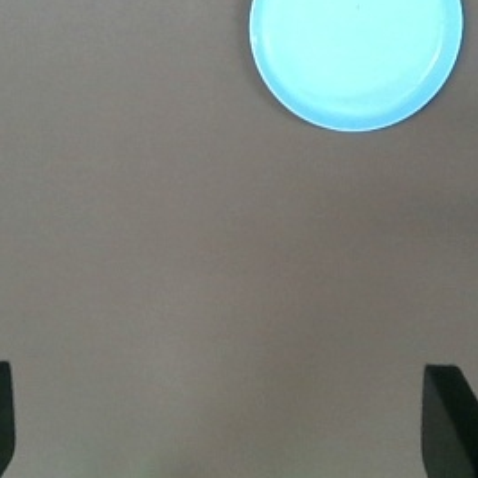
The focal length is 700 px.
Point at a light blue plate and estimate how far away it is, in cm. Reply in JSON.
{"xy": [356, 8], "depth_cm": 61.6}
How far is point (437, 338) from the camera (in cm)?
68.5
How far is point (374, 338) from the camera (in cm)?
68.7
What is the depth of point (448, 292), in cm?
67.4
